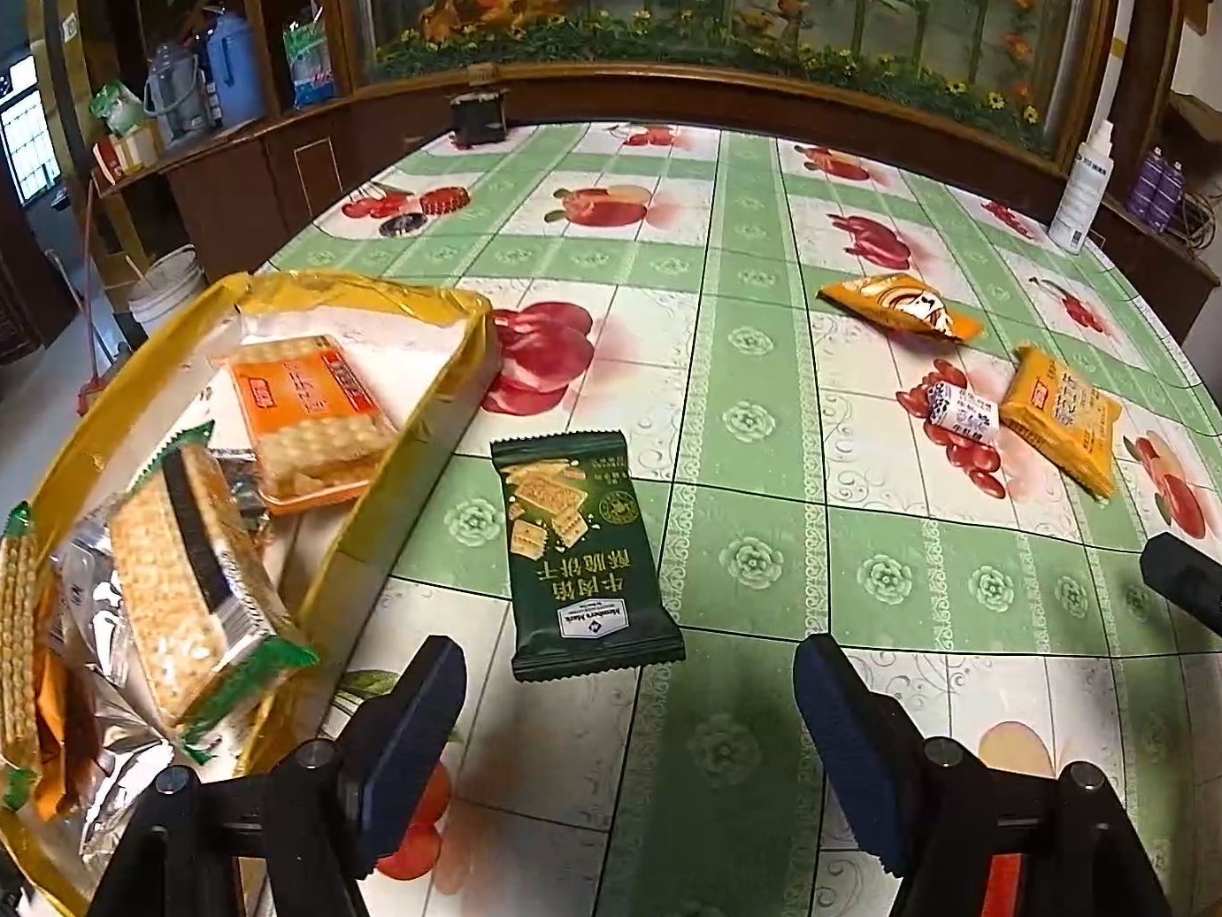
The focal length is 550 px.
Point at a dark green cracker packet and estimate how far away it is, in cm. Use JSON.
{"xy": [580, 555], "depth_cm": 17.6}
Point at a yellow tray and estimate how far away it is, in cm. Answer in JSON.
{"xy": [408, 440], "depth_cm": 16.8}
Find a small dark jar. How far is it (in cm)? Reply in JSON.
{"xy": [479, 117], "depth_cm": 44.8}
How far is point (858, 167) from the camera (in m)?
0.46
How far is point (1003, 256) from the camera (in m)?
0.36
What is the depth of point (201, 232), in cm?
107.2
